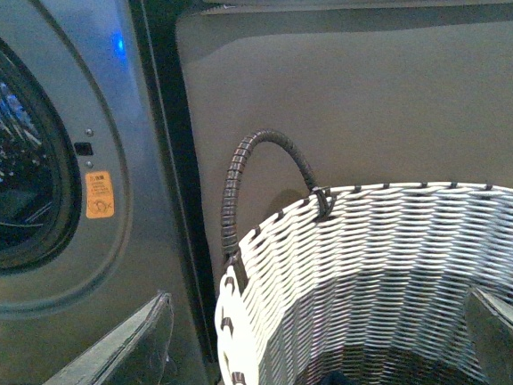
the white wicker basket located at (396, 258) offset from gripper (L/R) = right 12.0 centimetres
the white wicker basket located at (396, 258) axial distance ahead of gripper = 24.3 centimetres
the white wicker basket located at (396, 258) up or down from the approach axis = down
